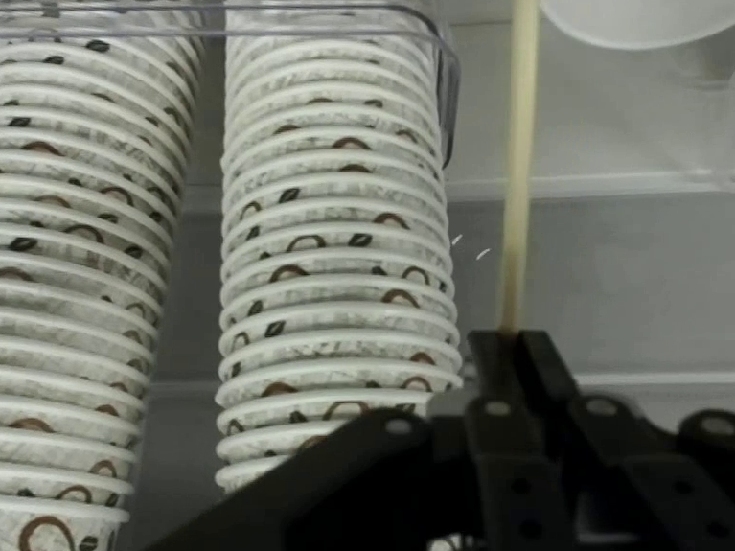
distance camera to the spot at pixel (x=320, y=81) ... 256 millimeters
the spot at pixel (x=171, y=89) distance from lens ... 294 millimeters
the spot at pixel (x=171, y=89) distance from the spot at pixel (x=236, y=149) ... 50 millimeters
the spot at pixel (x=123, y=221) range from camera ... 261 millimeters
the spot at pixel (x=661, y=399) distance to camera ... 333 millimeters
